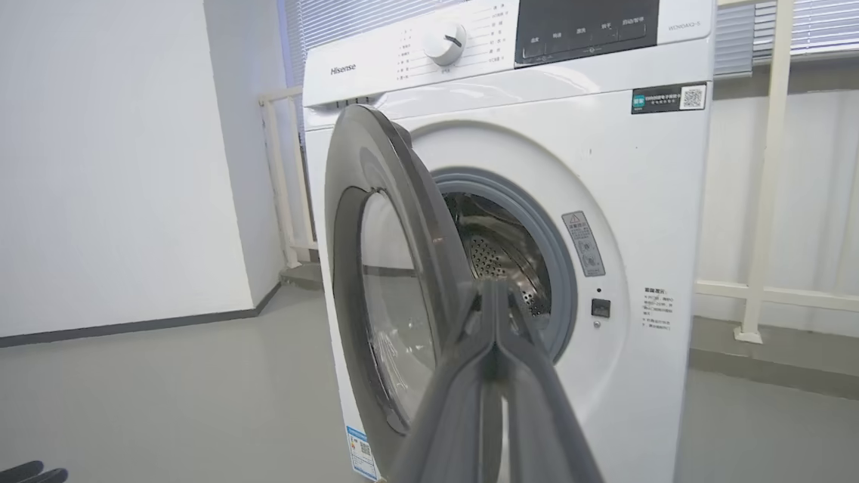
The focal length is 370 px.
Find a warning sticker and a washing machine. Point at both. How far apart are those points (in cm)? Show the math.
Warning sticker: at (576, 221), depth: about 43.1 cm
Washing machine: at (505, 114), depth: about 44.0 cm
Difference across the image: about 15.1 cm
Depth difference = 44.0 - 43.1 = 0.9 cm
Distance = sqrt(difference across the image^2 + depth difference^2) = sqrt(15.1^2 + 0.9^2) = 15.1 cm
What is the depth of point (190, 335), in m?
1.413
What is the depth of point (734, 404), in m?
0.888
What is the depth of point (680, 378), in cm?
39.1
